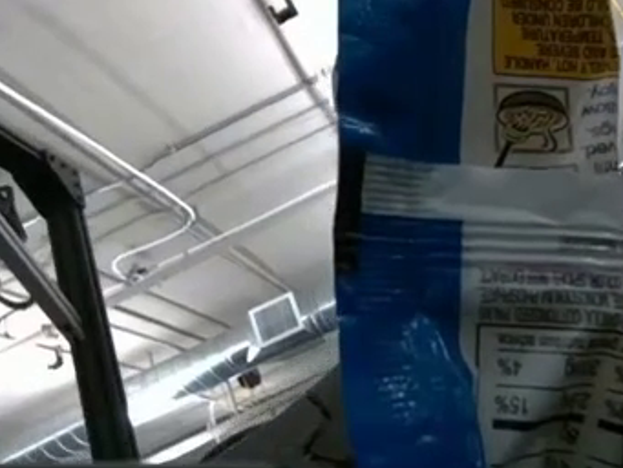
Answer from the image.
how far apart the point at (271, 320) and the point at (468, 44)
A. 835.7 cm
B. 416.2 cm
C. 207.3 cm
B
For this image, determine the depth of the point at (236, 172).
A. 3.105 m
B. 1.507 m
A
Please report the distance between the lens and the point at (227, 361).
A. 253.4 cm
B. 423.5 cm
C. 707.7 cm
B
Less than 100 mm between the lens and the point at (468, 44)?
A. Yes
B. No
A
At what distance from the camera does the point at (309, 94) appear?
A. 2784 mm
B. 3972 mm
A
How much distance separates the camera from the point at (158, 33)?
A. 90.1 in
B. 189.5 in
A
